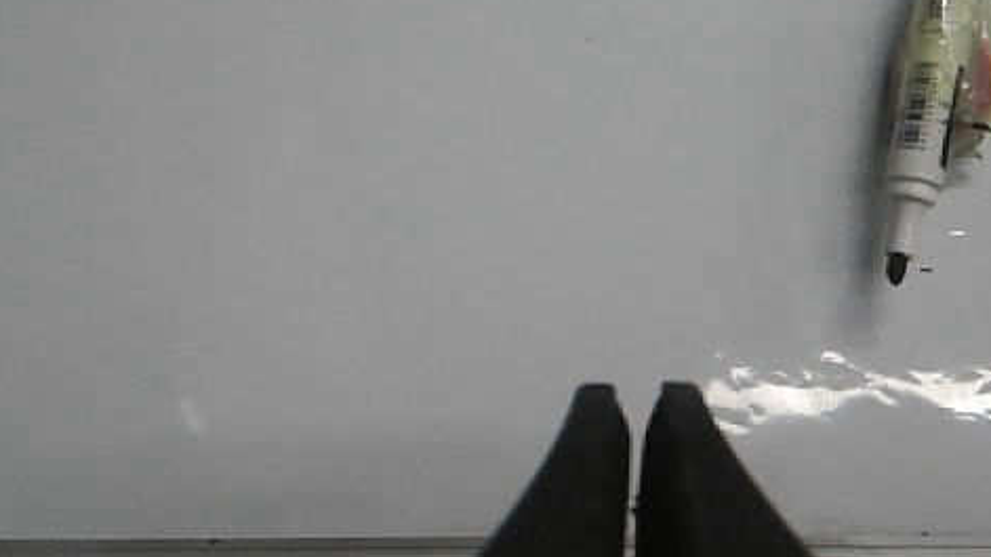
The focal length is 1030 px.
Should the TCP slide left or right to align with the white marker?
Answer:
To grasp the white marker, the jaws have to slide right.
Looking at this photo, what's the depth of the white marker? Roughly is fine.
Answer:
The depth of the white marker is 0.27m.
